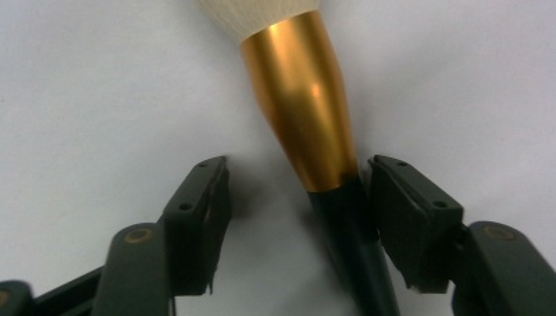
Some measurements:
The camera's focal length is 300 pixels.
* **camera range to the surface at (324, 188):** 7.8 centimeters
* **the surface at (188, 312) or the powder brush located at (303, 119) nearer camera:** the powder brush located at (303, 119)
* **distance from camera to the surface at (498, 209):** 11.1 centimeters
